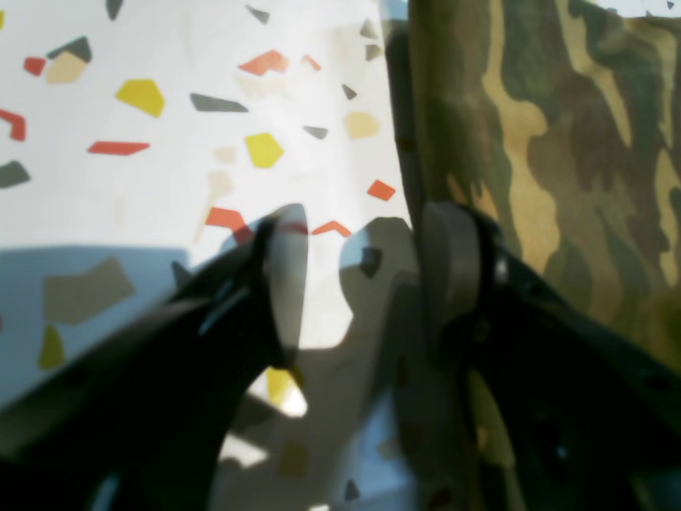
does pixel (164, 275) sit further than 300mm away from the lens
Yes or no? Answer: no
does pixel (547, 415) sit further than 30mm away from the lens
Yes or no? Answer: yes
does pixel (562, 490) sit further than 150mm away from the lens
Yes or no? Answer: no
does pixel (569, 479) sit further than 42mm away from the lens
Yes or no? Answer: yes
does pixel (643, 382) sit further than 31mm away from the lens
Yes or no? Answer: yes
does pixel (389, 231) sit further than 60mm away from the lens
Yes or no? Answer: yes
